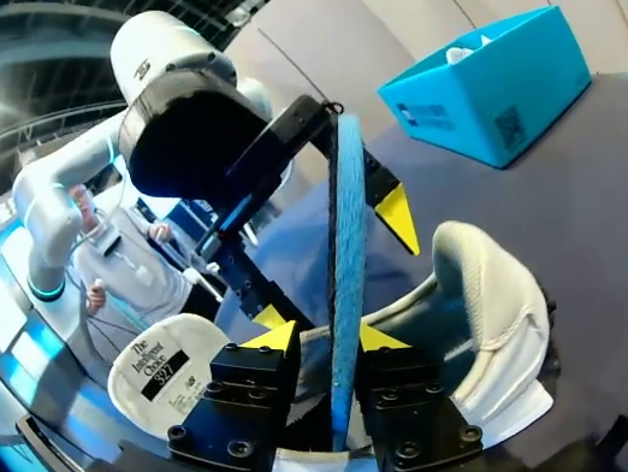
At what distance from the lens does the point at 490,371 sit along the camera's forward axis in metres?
0.06

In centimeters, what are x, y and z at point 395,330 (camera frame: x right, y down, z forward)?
(4.3, 5.1, 12.5)

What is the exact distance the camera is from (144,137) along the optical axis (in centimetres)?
8.6

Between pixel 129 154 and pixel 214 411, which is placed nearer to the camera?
pixel 214 411

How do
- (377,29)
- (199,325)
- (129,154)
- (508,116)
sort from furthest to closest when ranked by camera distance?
(377,29) > (508,116) > (199,325) > (129,154)

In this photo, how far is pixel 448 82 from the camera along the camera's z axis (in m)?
0.22

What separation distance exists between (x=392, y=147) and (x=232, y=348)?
24.08 inches

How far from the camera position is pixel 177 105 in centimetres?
8.7

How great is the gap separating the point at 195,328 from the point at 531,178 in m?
0.33

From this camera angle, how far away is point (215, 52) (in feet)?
0.50

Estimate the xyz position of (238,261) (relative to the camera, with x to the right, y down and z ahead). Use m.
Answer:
(-0.050, 0.017, 0.164)

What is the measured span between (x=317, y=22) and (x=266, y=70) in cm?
52.1

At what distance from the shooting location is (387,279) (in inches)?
10.67

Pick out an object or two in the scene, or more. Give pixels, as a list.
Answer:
- insole (345, 247)

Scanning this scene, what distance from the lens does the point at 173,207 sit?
1.70 metres

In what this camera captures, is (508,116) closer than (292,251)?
Yes

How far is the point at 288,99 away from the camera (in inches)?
65.57

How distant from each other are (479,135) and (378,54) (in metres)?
1.51
